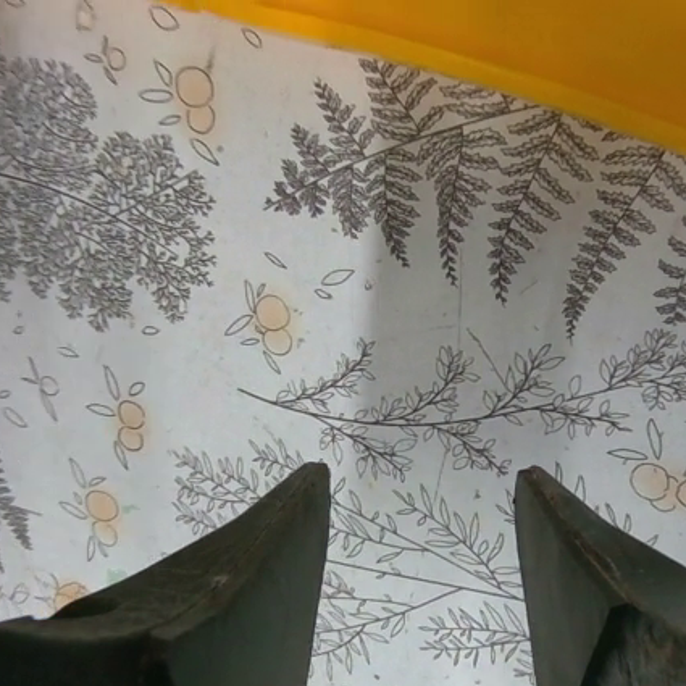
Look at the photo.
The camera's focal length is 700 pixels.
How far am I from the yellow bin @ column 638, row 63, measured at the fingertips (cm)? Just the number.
8.8
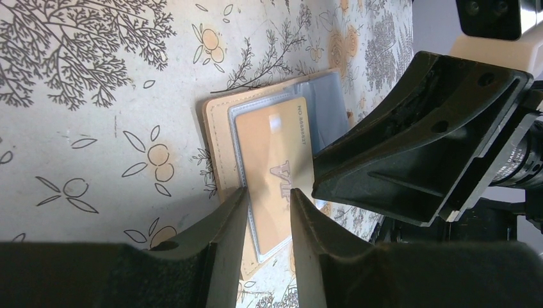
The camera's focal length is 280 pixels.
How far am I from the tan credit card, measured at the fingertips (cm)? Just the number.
3.8
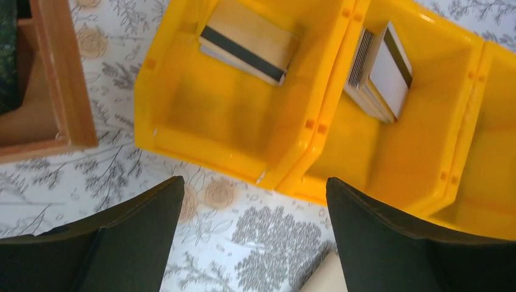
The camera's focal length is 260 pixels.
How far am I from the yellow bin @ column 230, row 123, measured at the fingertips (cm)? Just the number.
11.0
